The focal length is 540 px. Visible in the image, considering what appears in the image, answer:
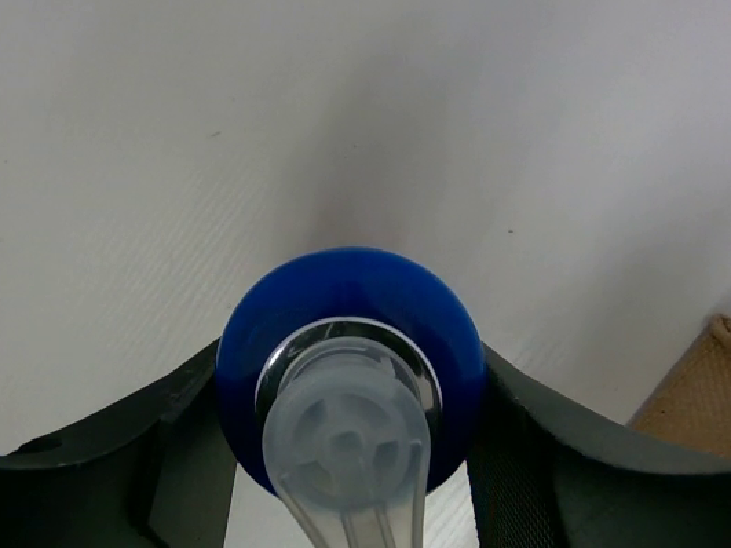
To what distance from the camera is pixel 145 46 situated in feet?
0.774

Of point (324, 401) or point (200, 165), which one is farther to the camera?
point (200, 165)

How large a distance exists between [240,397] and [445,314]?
0.045 metres

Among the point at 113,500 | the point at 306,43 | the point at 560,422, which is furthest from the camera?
the point at 306,43

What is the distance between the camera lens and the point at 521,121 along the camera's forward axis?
9.42 inches

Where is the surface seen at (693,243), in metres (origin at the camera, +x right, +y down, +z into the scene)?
(0.146, -0.014, 0.244)

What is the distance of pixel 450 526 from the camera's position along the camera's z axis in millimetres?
31

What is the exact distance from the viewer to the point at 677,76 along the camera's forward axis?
23.8 cm

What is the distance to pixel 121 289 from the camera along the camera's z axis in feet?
0.800

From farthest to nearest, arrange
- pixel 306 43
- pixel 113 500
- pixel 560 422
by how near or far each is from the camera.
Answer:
1. pixel 306 43
2. pixel 560 422
3. pixel 113 500

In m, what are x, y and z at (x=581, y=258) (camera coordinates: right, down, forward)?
(0.097, -0.007, 0.244)

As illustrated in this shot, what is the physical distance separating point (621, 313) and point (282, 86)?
18.3 centimetres

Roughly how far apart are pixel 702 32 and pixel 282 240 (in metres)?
0.204

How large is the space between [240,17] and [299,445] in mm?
217

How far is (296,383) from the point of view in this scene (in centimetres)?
9.1

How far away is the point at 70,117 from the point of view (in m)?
0.238

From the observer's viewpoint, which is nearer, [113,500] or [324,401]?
[113,500]

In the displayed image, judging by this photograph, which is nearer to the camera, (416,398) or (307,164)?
(416,398)

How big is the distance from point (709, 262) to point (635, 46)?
10.1 centimetres

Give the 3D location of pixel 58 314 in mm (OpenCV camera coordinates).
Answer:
(-144, 19, 244)

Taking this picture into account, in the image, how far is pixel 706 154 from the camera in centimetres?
24.1

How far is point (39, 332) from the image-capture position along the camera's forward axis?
0.245m

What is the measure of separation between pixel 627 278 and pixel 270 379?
0.196 metres
